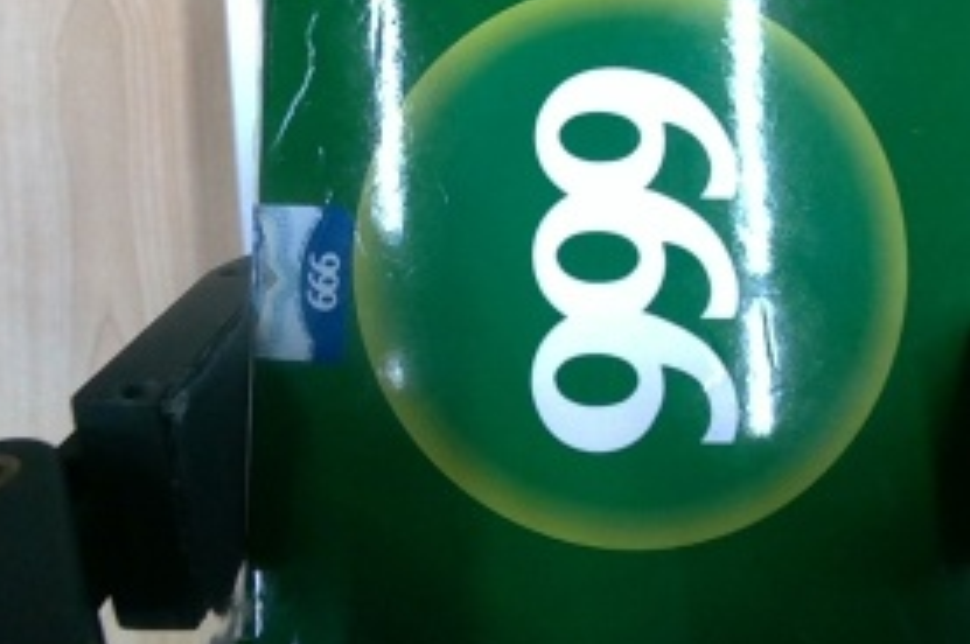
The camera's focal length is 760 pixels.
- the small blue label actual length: 1.5 cm
